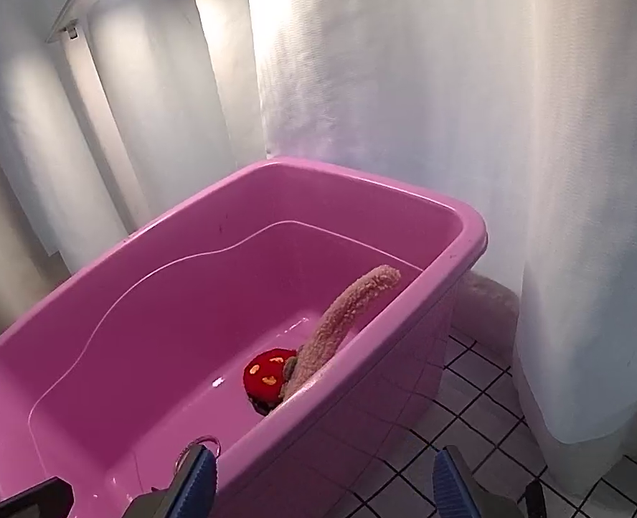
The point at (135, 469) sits 14.7 in from the camera.
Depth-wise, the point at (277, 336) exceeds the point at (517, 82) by 8.4 in.
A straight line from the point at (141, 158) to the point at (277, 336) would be 11.1 in long.
